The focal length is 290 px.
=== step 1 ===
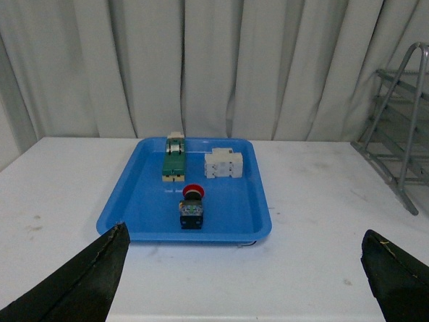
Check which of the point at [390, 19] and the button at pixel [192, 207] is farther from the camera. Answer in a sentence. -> I think the point at [390, 19].
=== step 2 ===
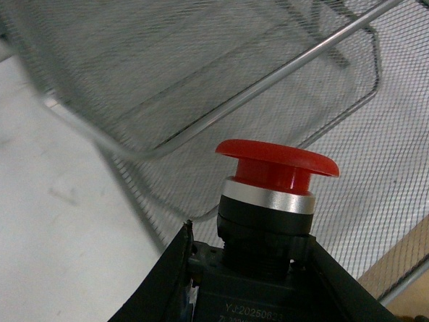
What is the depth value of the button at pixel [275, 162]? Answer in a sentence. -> It's roughly 0.079 meters from the lens.
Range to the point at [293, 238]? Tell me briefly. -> About 0.080 meters.
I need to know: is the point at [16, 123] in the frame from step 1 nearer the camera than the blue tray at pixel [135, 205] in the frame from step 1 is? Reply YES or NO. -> NO
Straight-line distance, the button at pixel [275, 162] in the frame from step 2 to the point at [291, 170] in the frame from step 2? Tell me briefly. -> Roughly 0.006 meters in a straight line.
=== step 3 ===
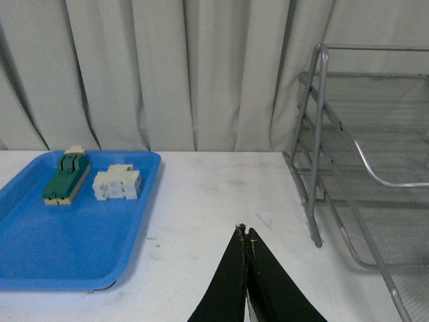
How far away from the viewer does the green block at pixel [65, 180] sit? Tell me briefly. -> 0.538 meters or so.
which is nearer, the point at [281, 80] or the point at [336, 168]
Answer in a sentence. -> It's the point at [336, 168].
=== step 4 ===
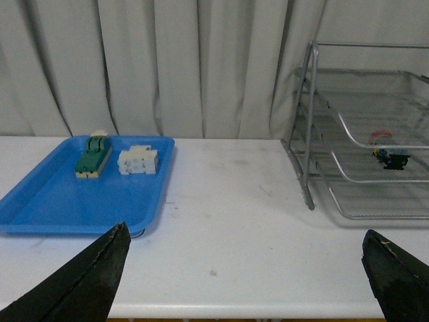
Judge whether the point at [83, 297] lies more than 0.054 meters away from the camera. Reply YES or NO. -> YES
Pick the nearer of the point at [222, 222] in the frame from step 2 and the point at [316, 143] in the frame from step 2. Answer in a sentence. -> The point at [222, 222] in the frame from step 2 is closer.
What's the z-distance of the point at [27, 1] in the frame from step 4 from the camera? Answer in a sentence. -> It's roughly 0.597 meters from the lens.
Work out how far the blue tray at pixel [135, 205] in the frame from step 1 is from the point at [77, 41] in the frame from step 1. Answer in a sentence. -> They're about 0.388 meters apart.
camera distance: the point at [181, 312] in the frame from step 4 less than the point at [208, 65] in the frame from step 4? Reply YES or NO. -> YES
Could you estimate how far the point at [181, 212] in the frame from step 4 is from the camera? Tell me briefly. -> Close to 0.516 meters.
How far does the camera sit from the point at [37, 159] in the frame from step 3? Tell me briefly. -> About 0.601 meters from the camera.
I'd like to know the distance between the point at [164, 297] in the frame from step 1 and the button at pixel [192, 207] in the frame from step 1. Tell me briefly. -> ~0.141 meters
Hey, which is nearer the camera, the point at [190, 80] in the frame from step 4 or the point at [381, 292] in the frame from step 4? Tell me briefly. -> Closer: the point at [381, 292] in the frame from step 4
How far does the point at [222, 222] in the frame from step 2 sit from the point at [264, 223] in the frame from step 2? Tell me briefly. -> roughly 0.014 meters
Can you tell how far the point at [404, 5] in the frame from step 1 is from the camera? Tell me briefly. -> Somewhere near 0.577 meters.
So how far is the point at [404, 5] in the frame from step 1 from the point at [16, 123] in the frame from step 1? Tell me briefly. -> 0.877 meters
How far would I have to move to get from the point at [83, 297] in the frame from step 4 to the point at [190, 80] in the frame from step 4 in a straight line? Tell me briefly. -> About 0.638 meters, straight-line.
